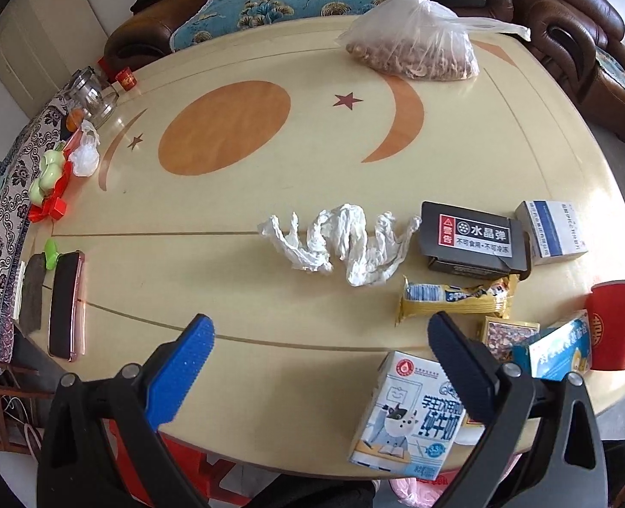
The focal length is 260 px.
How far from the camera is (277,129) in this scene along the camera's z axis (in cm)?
29.2

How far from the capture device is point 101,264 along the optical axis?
273 mm

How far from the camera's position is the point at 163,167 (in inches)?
12.11

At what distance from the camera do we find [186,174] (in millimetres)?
293

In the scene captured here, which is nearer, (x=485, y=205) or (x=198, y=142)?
(x=485, y=205)

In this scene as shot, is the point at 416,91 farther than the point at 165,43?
No

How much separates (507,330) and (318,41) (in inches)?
20.56

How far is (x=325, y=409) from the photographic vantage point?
0.601 ft

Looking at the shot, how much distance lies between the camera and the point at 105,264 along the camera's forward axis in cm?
27.1

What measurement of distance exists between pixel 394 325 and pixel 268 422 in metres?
0.133

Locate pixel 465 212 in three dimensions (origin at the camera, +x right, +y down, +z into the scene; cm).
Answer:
(12.8, -3.4, 19.1)

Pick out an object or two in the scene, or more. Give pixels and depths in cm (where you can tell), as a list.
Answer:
- yellow wrapper [455,299]: 16.9 cm
- milk carton [408,421]: 13.3 cm
- black box [472,241]: 18.2 cm
- glass jar [93,96]
- phone [66,306]
- cream table [237,207]: 26.0 cm

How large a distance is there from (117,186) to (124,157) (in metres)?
0.065

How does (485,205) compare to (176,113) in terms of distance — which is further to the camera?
(176,113)

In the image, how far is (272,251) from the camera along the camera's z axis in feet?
0.776

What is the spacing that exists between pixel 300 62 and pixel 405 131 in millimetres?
231

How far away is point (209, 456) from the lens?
0.597 feet

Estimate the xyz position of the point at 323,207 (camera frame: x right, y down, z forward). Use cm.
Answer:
(1.1, -4.3, 24.4)
